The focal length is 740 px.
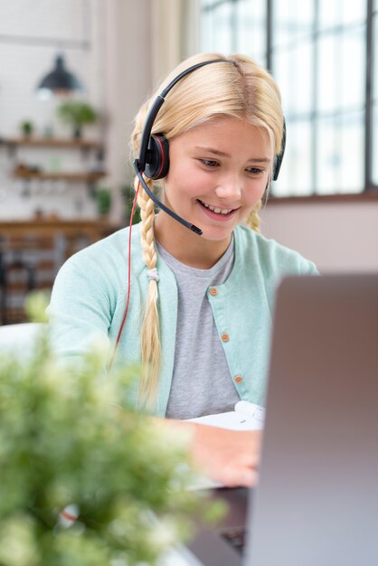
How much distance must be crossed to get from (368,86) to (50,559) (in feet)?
14.5

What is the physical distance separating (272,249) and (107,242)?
0.33 m

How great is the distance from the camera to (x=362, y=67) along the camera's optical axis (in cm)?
451

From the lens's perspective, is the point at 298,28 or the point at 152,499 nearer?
the point at 152,499

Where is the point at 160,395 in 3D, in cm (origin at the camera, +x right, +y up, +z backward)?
(-5, -18, -120)

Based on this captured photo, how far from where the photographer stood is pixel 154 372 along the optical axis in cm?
119

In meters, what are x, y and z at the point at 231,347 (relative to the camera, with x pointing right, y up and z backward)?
(0.07, -0.11, -1.25)

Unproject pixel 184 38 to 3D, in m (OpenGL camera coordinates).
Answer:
(-0.04, 2.08, -6.27)

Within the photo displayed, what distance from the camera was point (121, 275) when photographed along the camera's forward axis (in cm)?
123

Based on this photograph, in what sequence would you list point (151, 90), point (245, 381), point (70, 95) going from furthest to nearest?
1. point (70, 95)
2. point (151, 90)
3. point (245, 381)

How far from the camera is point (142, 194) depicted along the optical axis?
1.35 metres

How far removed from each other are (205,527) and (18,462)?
255 mm

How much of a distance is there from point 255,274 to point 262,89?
0.33 meters

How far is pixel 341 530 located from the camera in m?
0.48

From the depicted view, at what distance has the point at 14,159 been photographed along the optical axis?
7.10 metres

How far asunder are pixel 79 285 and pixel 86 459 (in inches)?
33.1

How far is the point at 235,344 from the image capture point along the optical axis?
1.26m

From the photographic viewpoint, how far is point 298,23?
5.16 metres

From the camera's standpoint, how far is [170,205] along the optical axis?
1.30 meters

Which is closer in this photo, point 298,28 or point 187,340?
point 187,340

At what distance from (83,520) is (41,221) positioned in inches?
248

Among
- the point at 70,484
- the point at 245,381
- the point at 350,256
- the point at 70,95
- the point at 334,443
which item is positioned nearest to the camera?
the point at 70,484

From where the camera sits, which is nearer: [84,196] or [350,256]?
[350,256]
